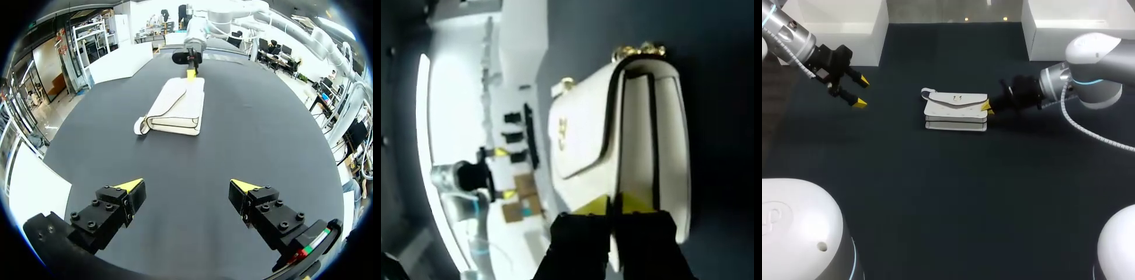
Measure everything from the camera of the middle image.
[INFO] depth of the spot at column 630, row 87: 113 mm
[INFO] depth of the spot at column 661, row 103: 113 mm
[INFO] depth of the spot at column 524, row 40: 469 mm
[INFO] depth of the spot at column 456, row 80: 2596 mm
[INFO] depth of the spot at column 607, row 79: 107 mm
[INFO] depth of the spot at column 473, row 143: 2654 mm
